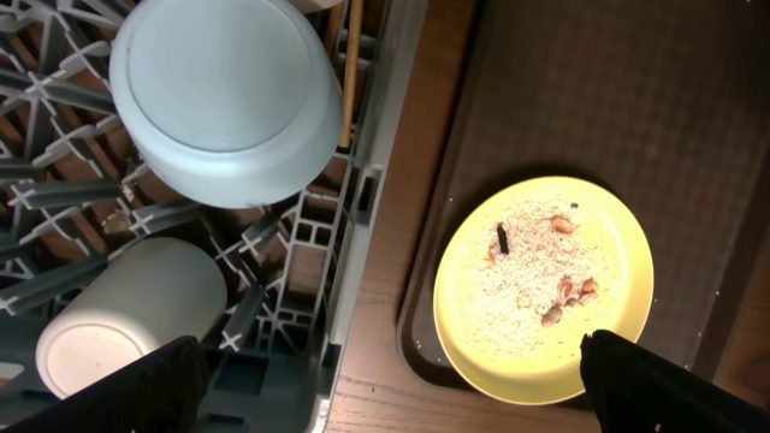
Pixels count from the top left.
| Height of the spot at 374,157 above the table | 10 centimeters |
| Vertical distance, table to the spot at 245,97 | 10 centimeters |
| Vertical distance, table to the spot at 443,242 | 0 centimeters |
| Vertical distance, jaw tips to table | 21 centimeters |
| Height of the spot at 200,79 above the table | 10 centimeters |
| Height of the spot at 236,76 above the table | 10 centimeters |
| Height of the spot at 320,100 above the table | 10 centimeters |
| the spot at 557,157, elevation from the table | 0 centimeters |
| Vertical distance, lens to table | 29 centimeters |
